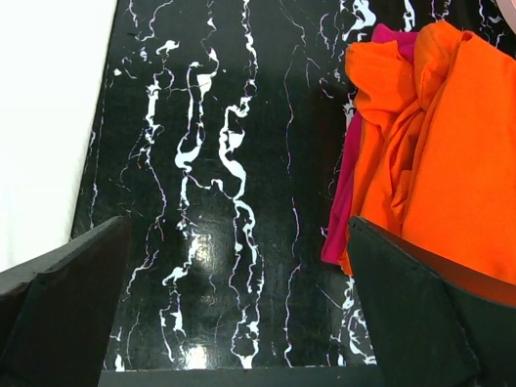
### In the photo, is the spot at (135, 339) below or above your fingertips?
Below

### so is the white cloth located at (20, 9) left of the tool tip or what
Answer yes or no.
Yes

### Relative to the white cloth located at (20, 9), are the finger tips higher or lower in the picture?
Lower

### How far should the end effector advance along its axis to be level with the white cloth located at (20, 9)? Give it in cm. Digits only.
24.0

